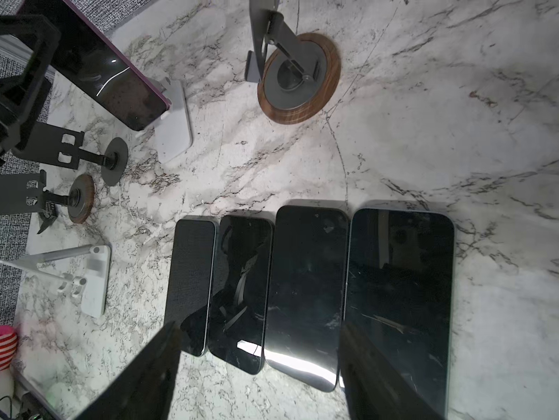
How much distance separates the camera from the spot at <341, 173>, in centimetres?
22.8 centimetres

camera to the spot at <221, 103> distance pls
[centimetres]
30.2 centimetres

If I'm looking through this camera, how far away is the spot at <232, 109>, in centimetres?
29.3 centimetres

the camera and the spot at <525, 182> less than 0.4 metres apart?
Yes

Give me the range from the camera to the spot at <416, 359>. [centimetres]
18.3 centimetres

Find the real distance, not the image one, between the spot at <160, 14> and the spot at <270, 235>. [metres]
0.427 metres

